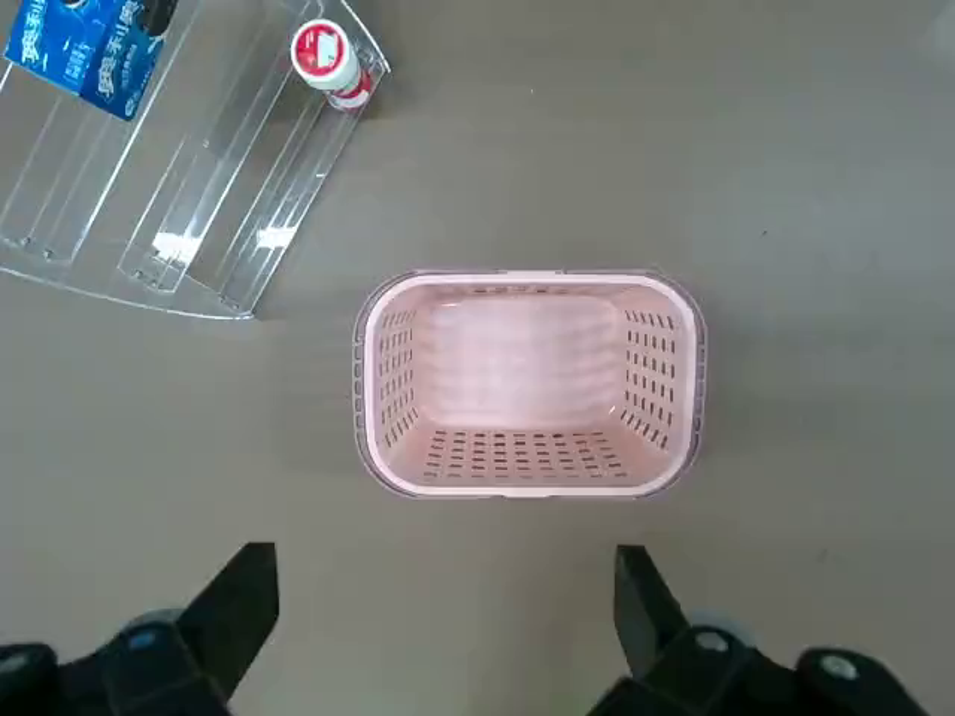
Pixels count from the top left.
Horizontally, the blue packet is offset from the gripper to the left.
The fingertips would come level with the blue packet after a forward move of 25 centimetres.
